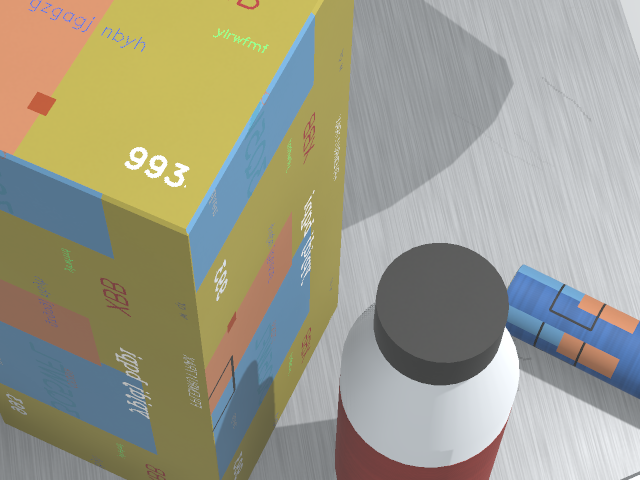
What distance separates the bottle at <427, 371> from the spot at <9, 342>? Round it.
around 11 centimeters
What's the z-distance of the bottle at <427, 371> from the camera? Round it.
around 36 centimeters
Which is closer: the spot at <9, 342>, the spot at <239, 67>?
the spot at <239, 67>
Tell me the distance from the viewpoint to the spot at <180, 359>. Round it.
around 36 centimeters
Tell me how far into the scene the spot at <578, 257> sits, measured from the camera. Round it.
around 50 centimeters
